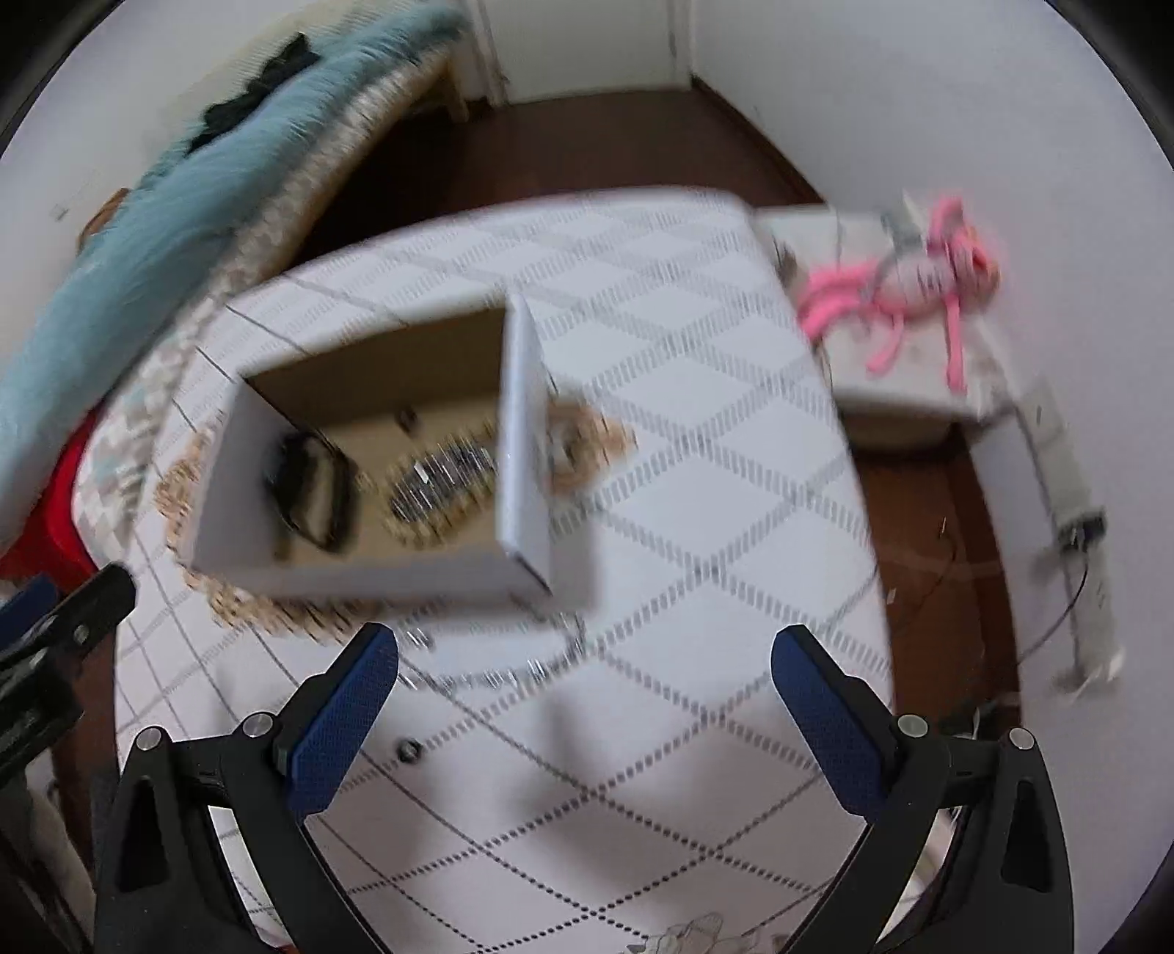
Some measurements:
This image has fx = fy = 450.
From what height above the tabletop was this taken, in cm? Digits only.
20.6

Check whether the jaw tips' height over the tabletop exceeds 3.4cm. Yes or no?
yes

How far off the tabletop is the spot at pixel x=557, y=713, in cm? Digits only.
0.0

